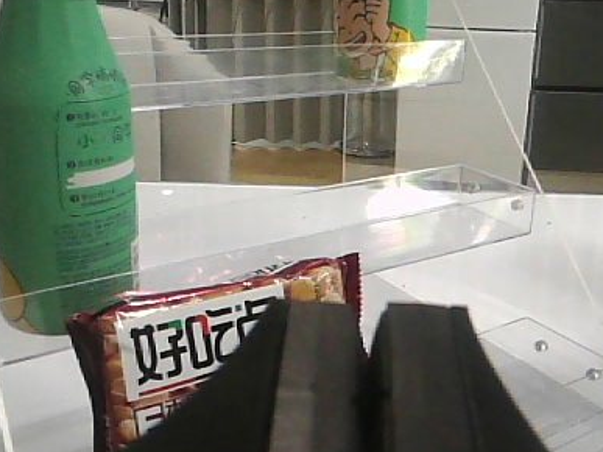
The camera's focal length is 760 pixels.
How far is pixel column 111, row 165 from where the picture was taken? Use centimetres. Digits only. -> 36.1
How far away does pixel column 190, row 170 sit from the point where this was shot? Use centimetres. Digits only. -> 172.3
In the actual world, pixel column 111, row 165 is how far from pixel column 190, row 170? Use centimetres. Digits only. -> 137.5
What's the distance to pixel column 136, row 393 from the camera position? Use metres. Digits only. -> 0.338
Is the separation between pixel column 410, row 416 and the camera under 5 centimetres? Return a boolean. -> False
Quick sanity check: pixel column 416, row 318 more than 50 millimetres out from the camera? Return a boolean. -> True
